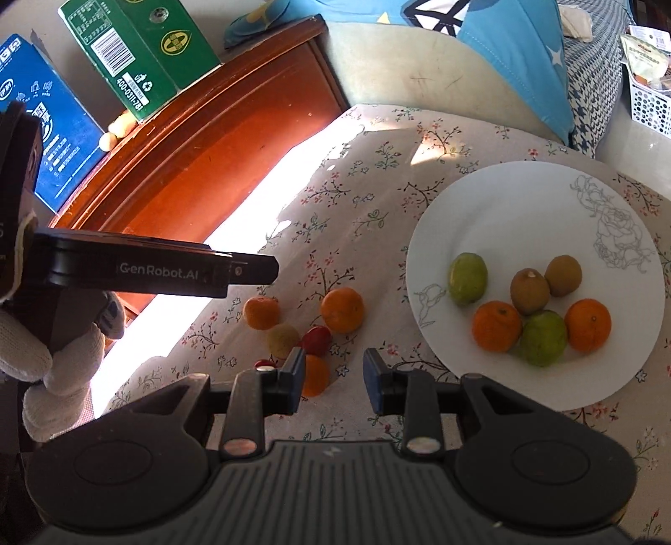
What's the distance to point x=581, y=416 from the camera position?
I'd estimate 5.1 inches.
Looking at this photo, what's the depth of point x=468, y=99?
It's 11.1 inches away.
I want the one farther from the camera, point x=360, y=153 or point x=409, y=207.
That would be point x=360, y=153.
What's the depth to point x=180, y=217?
It's about 14.3 inches away.
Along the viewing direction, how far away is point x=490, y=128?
10.8 inches, roughly.
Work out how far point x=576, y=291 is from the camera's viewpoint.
Close to 6.5 inches.
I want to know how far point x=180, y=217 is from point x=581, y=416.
I get 17.6 inches.
